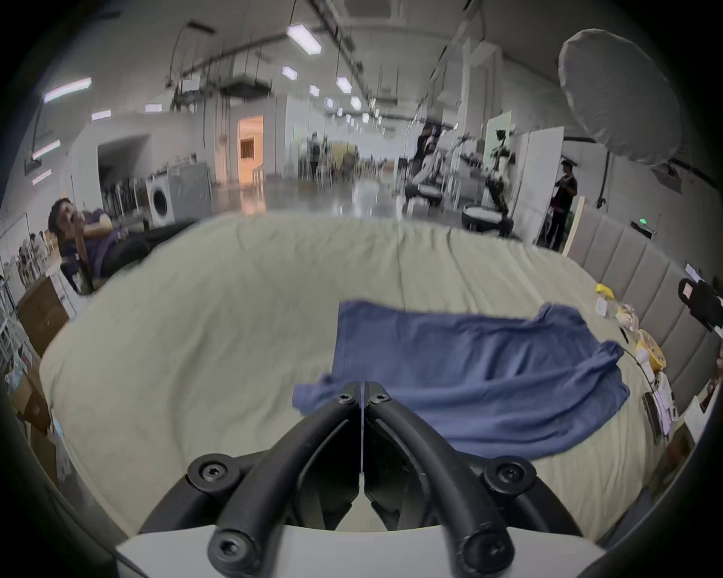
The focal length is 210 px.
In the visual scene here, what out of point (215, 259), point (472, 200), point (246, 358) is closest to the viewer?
point (246, 358)

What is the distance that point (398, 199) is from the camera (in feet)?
13.366

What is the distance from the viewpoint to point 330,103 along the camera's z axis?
5080mm

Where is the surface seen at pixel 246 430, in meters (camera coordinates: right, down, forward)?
(-0.121, 0.147, 0.171)

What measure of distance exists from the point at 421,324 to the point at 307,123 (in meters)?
7.632

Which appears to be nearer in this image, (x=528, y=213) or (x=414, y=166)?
(x=528, y=213)

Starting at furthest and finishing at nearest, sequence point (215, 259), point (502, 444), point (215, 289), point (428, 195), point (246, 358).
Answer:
point (428, 195) > point (215, 259) > point (215, 289) > point (246, 358) > point (502, 444)

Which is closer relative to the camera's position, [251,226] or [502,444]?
[502,444]

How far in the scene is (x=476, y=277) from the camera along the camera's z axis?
0.489 meters

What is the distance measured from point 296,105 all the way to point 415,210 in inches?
220.16

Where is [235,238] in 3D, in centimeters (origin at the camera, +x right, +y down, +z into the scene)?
(-40.8, -16.6, 60.4)

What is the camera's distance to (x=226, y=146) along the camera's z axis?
5043 mm

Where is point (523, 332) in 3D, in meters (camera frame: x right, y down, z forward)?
(0.303, 0.079, 0.323)

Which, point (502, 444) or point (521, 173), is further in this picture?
point (521, 173)

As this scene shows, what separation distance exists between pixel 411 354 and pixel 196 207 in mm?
2607

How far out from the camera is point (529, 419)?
6.96 inches

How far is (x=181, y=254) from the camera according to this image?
1.637 ft

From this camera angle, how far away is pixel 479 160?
2088 millimetres

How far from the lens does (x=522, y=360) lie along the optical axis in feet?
0.880

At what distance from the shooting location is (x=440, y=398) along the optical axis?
21.9 centimetres

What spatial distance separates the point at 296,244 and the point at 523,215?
11.097 ft

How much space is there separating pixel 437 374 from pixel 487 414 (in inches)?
3.38

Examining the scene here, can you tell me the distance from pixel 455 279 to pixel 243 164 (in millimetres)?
7648
